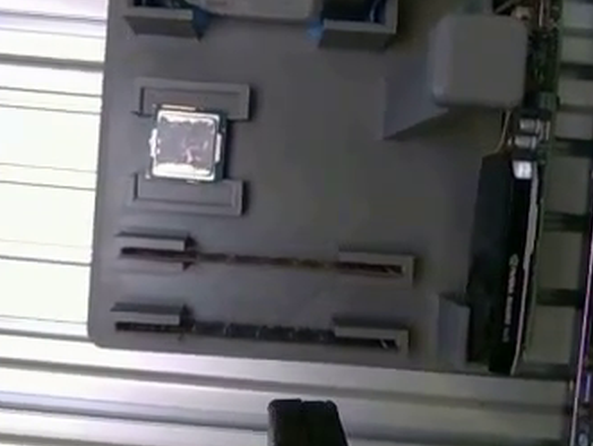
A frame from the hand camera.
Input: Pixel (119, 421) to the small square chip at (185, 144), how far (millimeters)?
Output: About 148 mm
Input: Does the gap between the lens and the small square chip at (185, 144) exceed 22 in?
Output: Nope
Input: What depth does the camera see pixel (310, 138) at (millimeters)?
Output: About 358 mm
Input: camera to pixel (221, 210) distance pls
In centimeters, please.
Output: About 34.8 cm
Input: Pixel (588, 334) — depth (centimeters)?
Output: About 36.4 cm
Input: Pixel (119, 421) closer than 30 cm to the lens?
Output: Nope
